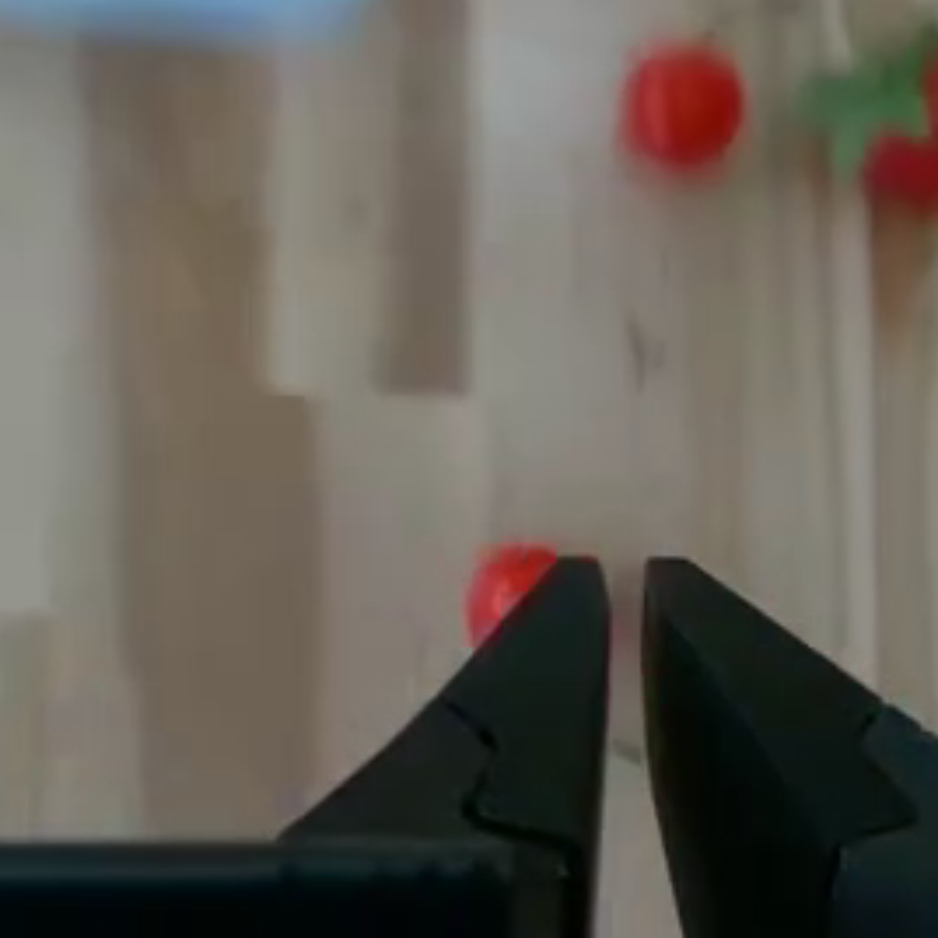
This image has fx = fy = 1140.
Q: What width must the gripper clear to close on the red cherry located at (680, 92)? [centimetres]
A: About 2.5 centimetres across.
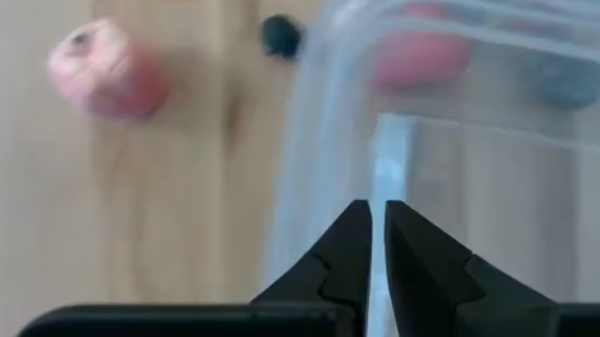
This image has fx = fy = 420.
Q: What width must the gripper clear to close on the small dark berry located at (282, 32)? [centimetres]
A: About 1.4 centimetres across.
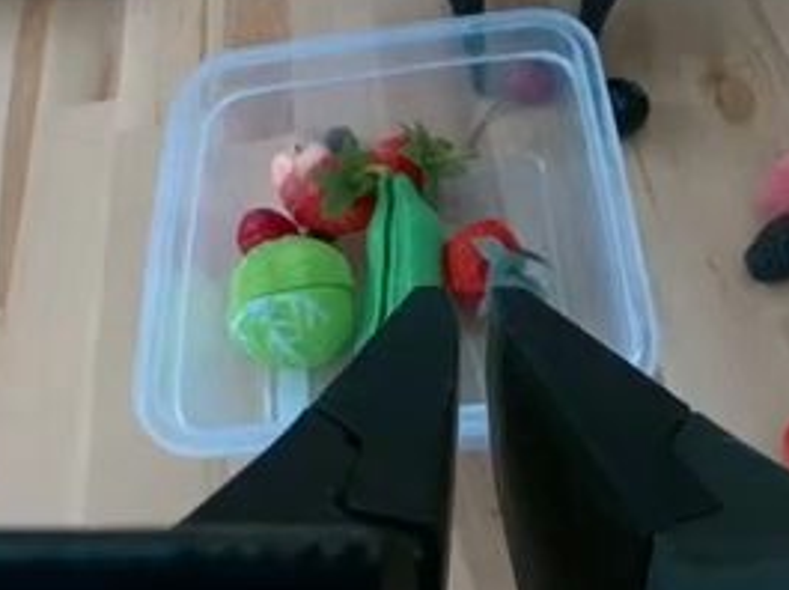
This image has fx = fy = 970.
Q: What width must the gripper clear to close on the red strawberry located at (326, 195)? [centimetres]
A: About 4.0 centimetres across.
